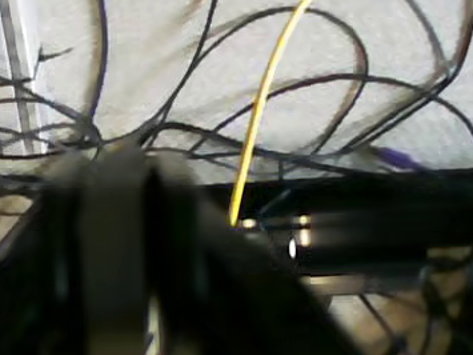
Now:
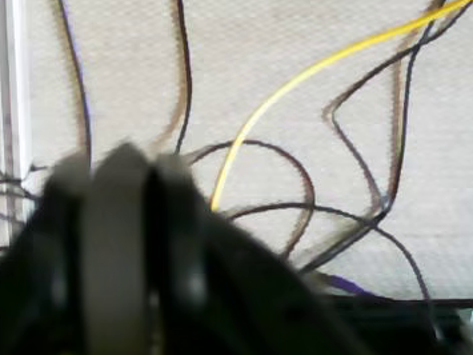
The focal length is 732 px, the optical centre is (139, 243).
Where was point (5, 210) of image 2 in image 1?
[16, 110]
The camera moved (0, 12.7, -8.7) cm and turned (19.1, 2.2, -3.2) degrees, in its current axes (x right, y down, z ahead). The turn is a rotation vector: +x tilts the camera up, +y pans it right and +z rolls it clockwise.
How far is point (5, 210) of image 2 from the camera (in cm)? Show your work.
Same point in image 1: (16, 110)
Lens distortion: small
With the camera's turn undone = (16, 110) rotated by (-19.1, -2.2, 3.2) degrees = (-12, 349)
Shift in y = 349 - 210 = 139 px
Pixels from centre = 349 - 243 = 106 px
Depth = (focal length * move down - pixels from centre * move ahead) / shift = (732 * 12.7 - 106 * (-8.7)) / 139 = (9296.4 - (-922.2)) / 139 = 10218.6 / 139 = 73.5 cm
